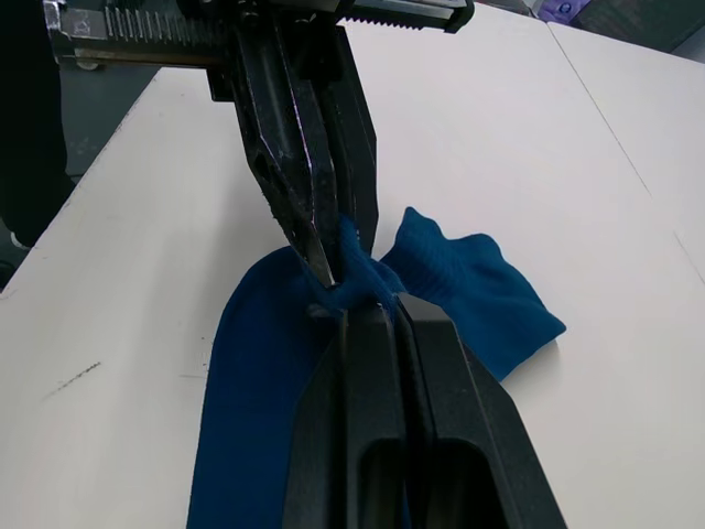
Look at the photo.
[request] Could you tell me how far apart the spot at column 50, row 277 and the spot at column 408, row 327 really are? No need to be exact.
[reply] 17 cm
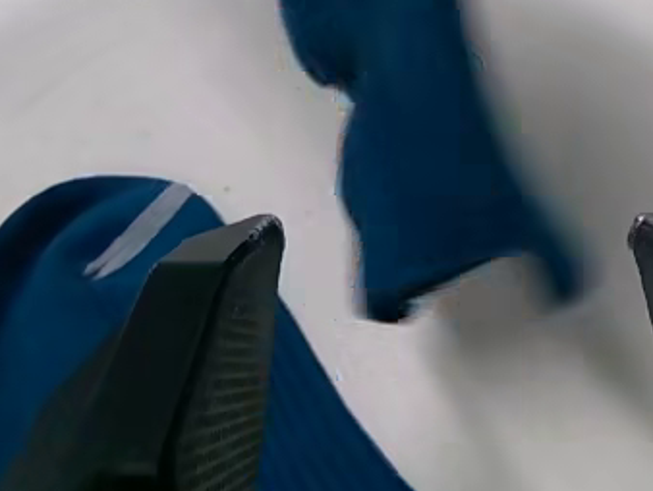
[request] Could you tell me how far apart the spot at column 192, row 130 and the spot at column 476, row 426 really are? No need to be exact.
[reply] 14 cm
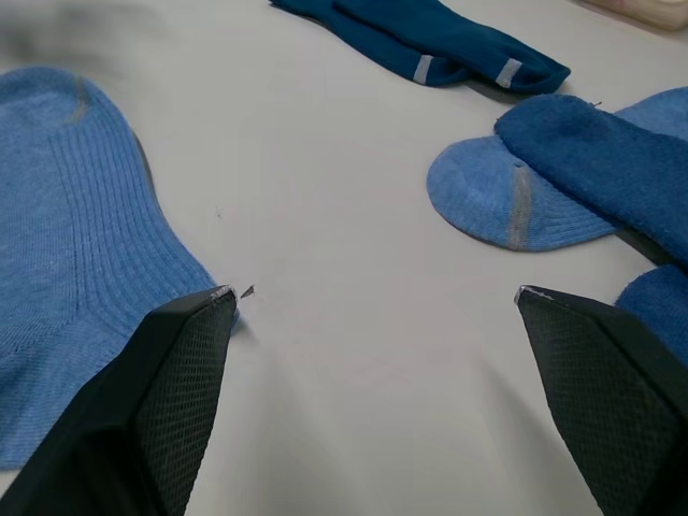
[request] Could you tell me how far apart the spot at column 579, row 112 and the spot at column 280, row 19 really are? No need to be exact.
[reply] 21 cm
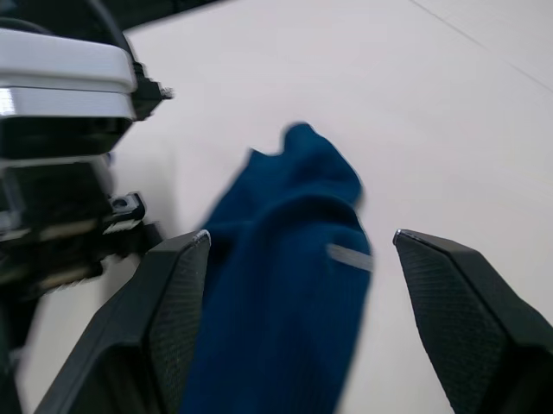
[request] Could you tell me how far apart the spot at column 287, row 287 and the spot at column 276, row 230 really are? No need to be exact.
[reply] 4 cm
